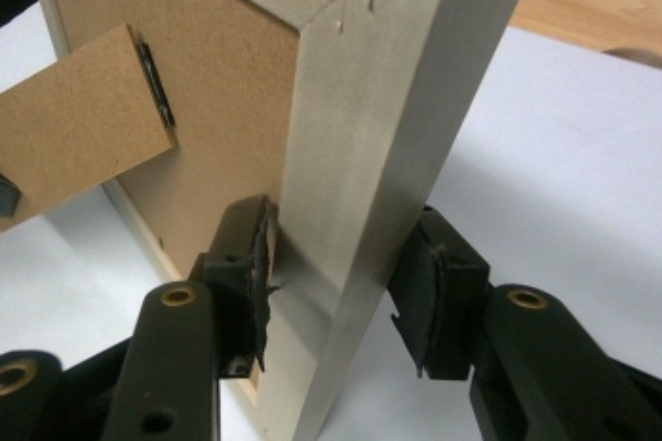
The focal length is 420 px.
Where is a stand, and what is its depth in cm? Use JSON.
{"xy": [63, 118], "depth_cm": 17.6}
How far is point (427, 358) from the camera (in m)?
0.077
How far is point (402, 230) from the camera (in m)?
0.083
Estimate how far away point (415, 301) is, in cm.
8.2
